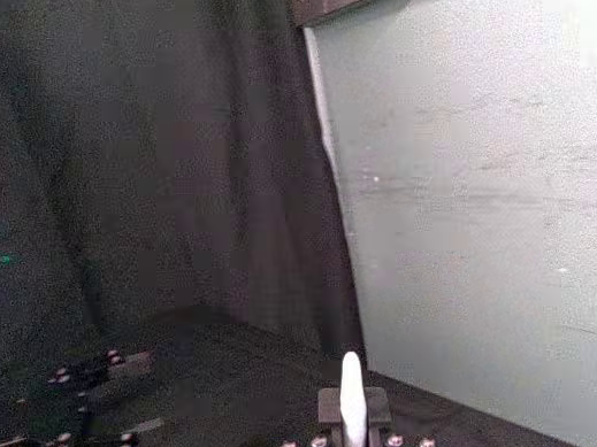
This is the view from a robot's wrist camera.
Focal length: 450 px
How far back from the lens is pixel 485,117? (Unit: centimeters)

Pixel 485,117 sits 63.7 centimeters from the camera.

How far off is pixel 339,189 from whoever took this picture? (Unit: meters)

From the viewpoint of this photo, pixel 339,189 is 0.894 meters away.

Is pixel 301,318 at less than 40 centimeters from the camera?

no

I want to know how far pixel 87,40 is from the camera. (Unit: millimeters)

Pixel 87,40 lies at roughly 697 millimeters from the camera.

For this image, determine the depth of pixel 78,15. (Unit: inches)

The camera sees pixel 78,15 at a depth of 27.0 inches.

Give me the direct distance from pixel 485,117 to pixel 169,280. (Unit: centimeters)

The estimated distance from pixel 169,280 to pixel 485,117 is 58.1 centimeters.

